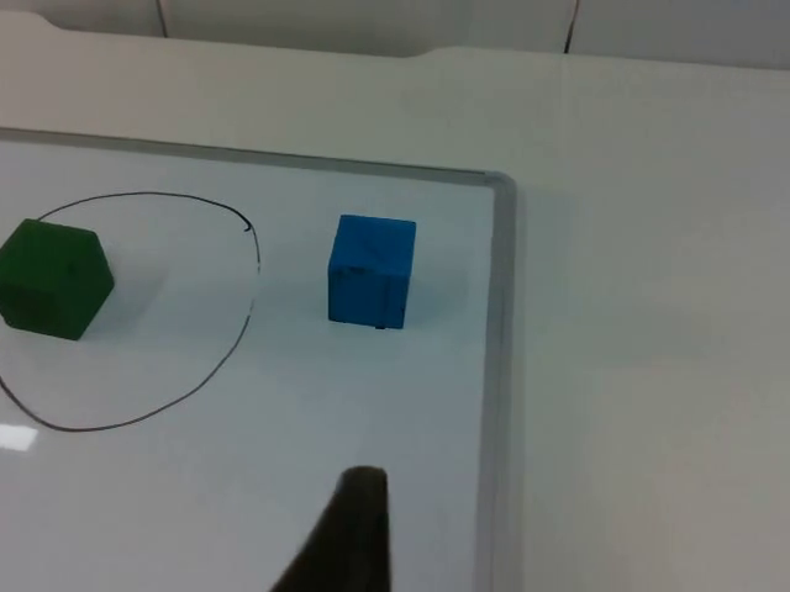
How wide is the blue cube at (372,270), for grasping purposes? Something like 49mm.
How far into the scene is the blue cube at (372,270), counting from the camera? Maybe 451mm.
